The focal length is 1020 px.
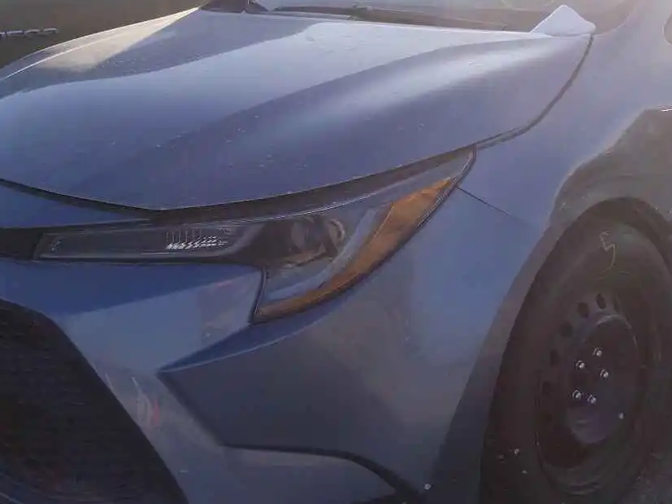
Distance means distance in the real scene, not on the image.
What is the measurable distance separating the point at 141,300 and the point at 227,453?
295 millimetres

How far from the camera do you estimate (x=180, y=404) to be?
1.75m

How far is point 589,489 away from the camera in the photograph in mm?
2241

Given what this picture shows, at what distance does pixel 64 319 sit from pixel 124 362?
0.42ft

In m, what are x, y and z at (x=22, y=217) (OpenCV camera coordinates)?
(-0.55, -0.07, 1.90)

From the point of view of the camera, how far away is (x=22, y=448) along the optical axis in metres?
2.00

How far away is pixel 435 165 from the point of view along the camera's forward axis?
1867 mm

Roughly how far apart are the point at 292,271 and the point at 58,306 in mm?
394

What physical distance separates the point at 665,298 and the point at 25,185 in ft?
4.56

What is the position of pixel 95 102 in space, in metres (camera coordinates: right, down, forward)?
(-0.50, -0.31, 2.18)

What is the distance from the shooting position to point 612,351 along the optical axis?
7.24 feet

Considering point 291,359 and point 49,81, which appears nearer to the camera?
point 291,359

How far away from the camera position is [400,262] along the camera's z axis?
1789mm

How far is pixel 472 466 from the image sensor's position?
6.41 ft

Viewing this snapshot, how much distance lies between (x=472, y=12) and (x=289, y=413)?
1.25m

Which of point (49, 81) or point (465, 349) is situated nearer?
point (465, 349)

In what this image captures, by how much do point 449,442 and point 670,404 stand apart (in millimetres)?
1201

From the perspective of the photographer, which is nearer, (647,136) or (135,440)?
(135,440)

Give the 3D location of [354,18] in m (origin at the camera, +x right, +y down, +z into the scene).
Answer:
(0.05, -0.62, 2.69)

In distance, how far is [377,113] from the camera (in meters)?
1.94

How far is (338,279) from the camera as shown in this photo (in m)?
1.77
